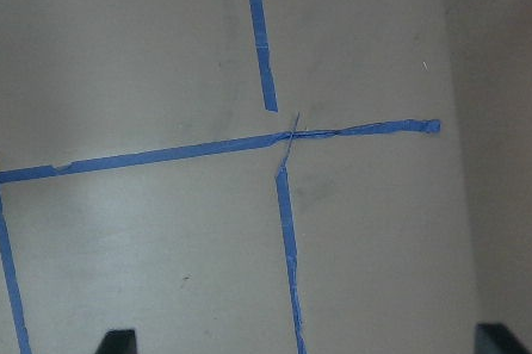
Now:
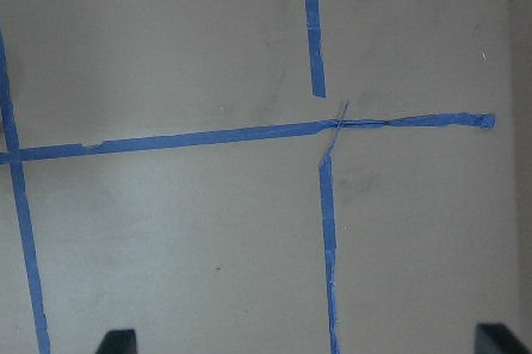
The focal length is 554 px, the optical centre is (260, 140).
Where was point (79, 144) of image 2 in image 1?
[50, 166]
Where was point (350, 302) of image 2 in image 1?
[313, 305]
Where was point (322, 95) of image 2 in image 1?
[274, 109]
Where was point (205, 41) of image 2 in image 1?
[162, 64]
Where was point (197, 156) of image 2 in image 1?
[160, 172]
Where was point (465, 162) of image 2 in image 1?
[415, 167]
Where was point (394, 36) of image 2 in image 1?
[338, 50]
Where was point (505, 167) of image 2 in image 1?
[453, 169]
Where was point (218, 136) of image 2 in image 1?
[179, 152]
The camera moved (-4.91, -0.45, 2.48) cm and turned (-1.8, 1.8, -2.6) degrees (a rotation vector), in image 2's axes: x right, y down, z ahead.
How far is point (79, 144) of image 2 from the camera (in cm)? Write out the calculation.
Match in image 1: (50, 166)
Lens distortion: small
Without the rotation = (50, 166) rotated by (1.8, -1.8, 2.6) degrees = (29, 139)
Disparity in x = 29 - 79 = -50 px
Pixels from centre = 29 - 260 = -231 px
Depth = (focal length * move right - pixels from centre * move ahead) / disparity = (554 * (-4.91) - (-231) * 2.48) / (-50) = (-2720.14 - (-572.88)) / (-50) = -2147.26 / (-50) = 42.9 cm
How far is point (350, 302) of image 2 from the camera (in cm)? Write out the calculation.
Match in image 1: (313, 305)
Lens distortion: small
Without the rotation = (313, 305) rotated by (1.8, -1.8, 2.6) degrees = (288, 288)
Disparity in x = 288 - 350 = -62 px
Pixels from centre = 288 - 260 = 28 px
Depth = (focal length * move right - pixels from centre * move ahead) / disparity = (554 * (-4.91) - 28 * 2.48) / (-62) = (-2720.14 - 69.44) / (-62) = -2789.58 / (-62) = 45.0 cm
